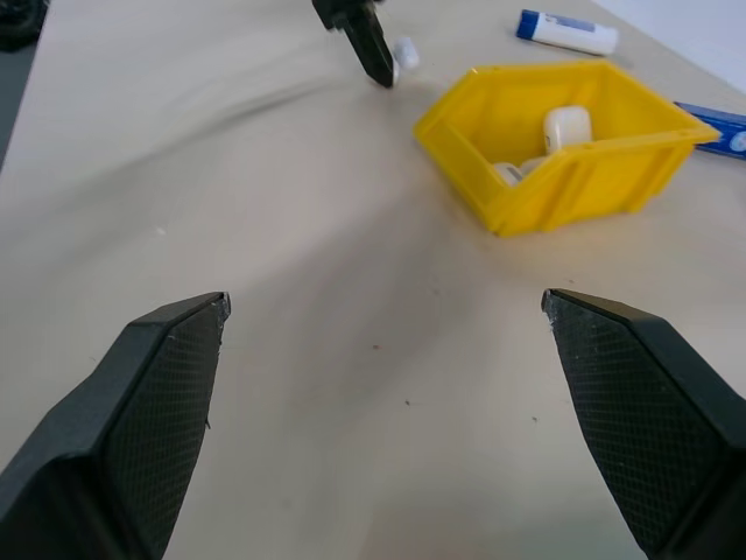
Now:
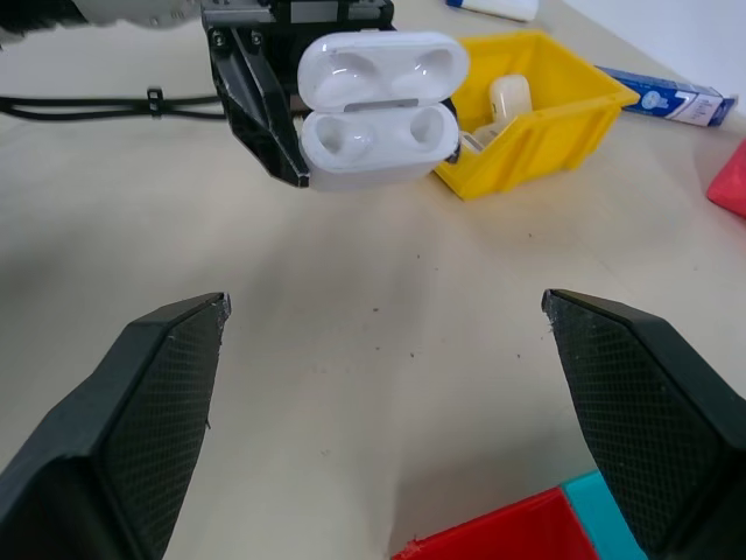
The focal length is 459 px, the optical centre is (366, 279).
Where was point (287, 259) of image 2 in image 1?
[292, 281]
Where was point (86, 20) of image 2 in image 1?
moved
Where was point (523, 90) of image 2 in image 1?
[583, 123]
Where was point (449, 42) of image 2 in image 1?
moved
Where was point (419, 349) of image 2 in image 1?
[415, 395]
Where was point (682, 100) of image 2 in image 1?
out of view
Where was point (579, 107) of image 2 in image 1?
[639, 142]
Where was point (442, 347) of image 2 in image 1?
[443, 396]
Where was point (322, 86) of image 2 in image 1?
moved
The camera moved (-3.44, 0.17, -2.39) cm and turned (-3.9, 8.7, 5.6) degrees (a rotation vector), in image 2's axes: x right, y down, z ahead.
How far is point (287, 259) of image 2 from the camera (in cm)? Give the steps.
Match in image 1: (292, 281)
Lens distortion: small
With the camera's turn undone = (292, 281) rotated by (3.9, -8.7, -5.6) degrees = (217, 260)
Parallax in x = 217 - 287 = -70 px
Pixels from centre = 217 - 366 = -149 px
Depth = (focal length × move right - pixels from centre × move ahead) / parallax = (459 × (-3.44) - (-149) × (-2.39)) / (-70) = (-1578.96 - 356.11) / (-70) = -1935.07 / (-70) = 27.6 cm
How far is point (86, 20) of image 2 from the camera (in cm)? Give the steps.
Match in image 1: it moved, so can't triangulate
Estimated depth ≈ 23.0 cm
